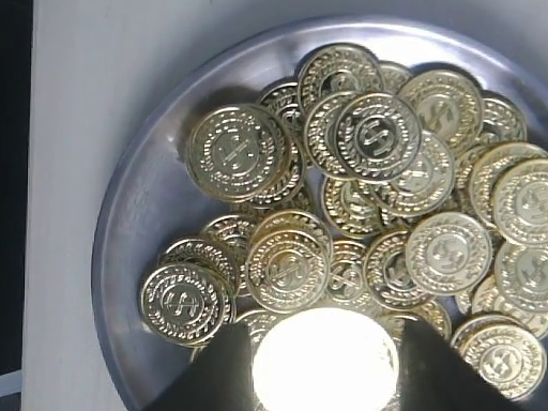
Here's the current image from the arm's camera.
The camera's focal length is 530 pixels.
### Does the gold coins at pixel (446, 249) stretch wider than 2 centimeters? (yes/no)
yes

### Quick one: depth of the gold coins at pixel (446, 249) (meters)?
~0.21 meters

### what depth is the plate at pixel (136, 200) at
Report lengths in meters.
~0.21 meters

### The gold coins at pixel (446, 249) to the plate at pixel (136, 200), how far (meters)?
~0.12 meters

